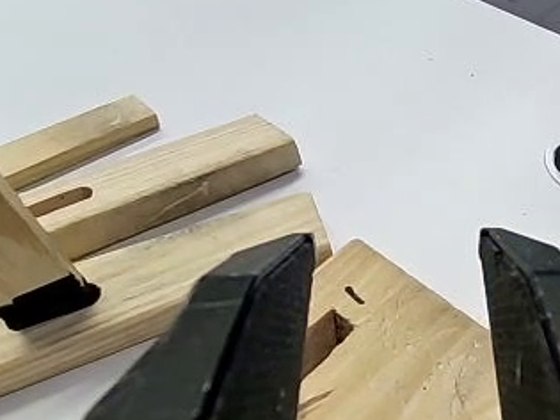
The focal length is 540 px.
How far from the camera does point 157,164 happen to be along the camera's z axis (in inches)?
11.21

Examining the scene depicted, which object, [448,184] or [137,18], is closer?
[448,184]

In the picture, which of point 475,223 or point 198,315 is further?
point 475,223

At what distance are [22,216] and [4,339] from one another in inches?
2.25

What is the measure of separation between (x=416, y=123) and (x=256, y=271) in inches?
10.66

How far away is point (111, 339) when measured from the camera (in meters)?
0.227

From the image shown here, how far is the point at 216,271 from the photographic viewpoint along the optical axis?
0.086 metres

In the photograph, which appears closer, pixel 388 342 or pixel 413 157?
pixel 388 342

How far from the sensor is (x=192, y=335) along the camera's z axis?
0.072m

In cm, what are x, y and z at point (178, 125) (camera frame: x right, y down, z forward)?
(-5.8, -5.0, 34.1)

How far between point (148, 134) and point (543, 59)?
0.278 meters

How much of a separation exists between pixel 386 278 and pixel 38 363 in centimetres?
13.4

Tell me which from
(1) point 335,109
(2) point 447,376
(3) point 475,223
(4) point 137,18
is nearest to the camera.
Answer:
(2) point 447,376

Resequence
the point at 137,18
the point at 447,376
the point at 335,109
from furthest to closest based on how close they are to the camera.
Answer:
the point at 137,18
the point at 335,109
the point at 447,376

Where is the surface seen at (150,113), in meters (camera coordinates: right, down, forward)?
(-0.072, -0.055, 0.330)

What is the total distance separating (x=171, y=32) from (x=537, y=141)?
0.269m

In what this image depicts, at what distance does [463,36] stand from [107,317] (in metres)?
0.322

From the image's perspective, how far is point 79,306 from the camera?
22.7 cm

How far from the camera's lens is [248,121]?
307mm

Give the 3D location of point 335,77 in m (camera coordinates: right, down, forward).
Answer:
(0.038, -0.091, 0.369)

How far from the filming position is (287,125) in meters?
0.336

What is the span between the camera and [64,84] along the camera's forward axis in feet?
1.228

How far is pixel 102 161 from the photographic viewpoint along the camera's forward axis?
31.8cm
